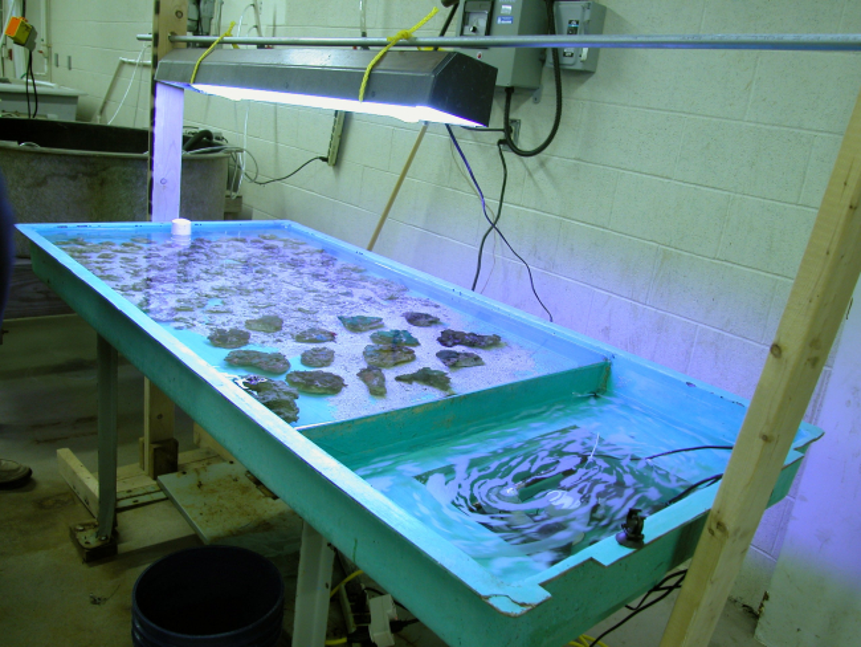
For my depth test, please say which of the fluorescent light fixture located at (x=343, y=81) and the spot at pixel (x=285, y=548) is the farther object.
the spot at pixel (x=285, y=548)
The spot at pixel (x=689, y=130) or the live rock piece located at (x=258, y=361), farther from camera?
the spot at pixel (x=689, y=130)
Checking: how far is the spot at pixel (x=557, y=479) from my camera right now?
~2.25 meters
